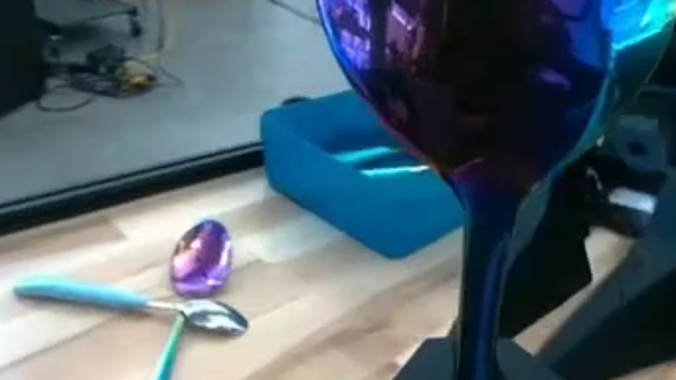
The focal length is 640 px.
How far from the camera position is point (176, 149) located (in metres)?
2.550

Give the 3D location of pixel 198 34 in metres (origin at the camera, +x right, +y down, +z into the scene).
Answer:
(-0.768, -0.861, 3.812)

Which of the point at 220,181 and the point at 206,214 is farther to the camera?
the point at 220,181

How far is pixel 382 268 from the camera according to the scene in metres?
0.525

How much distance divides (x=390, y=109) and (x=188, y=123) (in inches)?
108.96

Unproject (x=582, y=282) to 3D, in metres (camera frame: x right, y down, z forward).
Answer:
(0.087, 0.032, 0.218)

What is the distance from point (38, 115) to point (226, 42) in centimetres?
131.6

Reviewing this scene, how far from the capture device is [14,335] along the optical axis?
418 mm

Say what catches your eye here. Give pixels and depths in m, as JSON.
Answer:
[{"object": "purple spoon", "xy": [495, 14], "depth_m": 0.077}]

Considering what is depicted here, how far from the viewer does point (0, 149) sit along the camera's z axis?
2.390 metres

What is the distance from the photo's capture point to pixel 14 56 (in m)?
2.595

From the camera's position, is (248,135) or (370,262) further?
(248,135)

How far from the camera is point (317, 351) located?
0.431 m

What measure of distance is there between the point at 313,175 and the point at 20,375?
0.891 ft

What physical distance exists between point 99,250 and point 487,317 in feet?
1.534

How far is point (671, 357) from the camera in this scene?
6.66 inches

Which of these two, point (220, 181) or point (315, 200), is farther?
point (220, 181)

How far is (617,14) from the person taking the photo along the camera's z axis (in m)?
0.075
